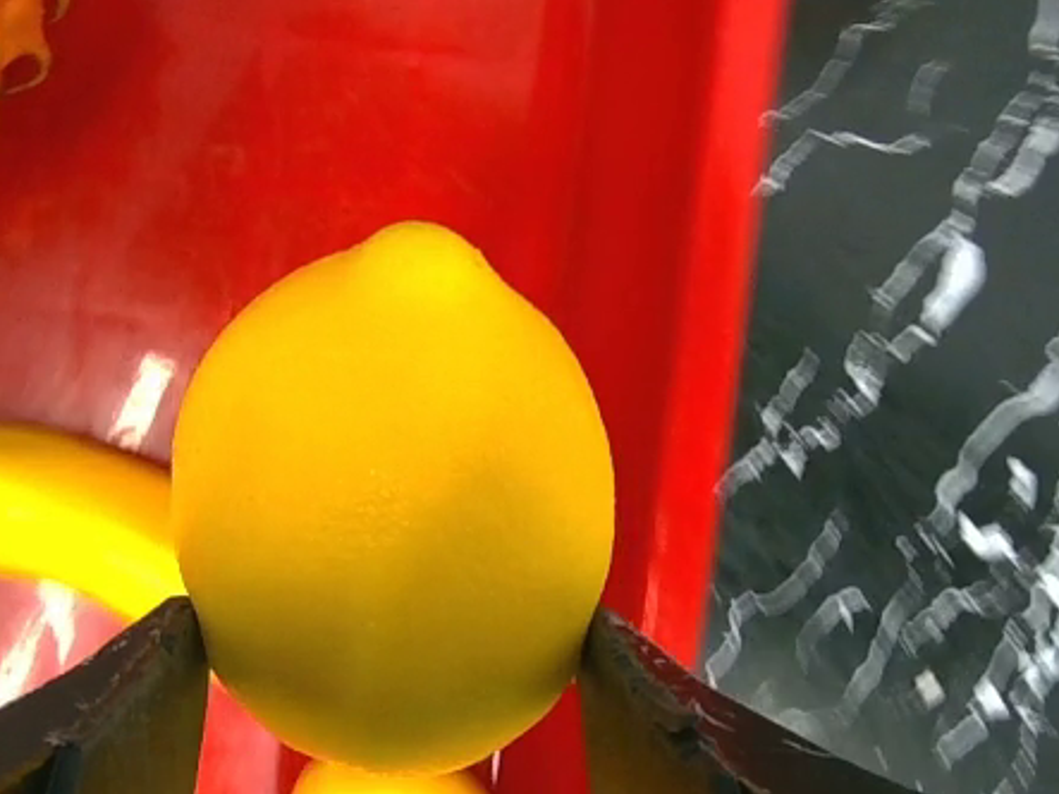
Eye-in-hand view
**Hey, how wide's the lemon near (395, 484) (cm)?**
6.1 centimeters

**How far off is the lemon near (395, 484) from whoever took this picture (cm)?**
The lemon near (395, 484) sits about 11.2 centimeters away.

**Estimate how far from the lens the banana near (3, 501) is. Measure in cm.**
Approximately 21.1 centimeters.

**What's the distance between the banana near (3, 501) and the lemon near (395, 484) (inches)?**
I'd say 5.3 inches.

